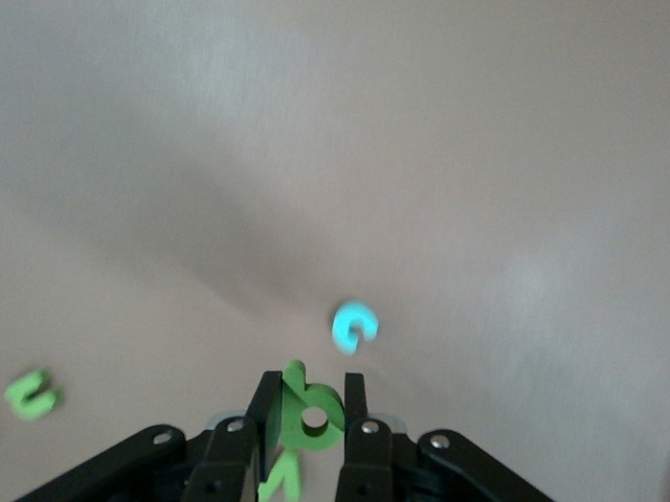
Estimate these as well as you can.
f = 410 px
The vector from the surface at column 456, row 287 to the surface at column 571, row 284 has a length of 64 mm.
The photo places the surface at column 22, row 451 at a depth of 254 mm.
The distance from the camera to the surface at column 453, row 143 is 218 mm.
Relative to the camera, the surface at column 618, row 287 sits at a depth of 227 mm.
The range from the camera to the surface at column 165, row 158 is 224 mm.
The scene depth at the surface at column 459, row 49 is 211 mm.
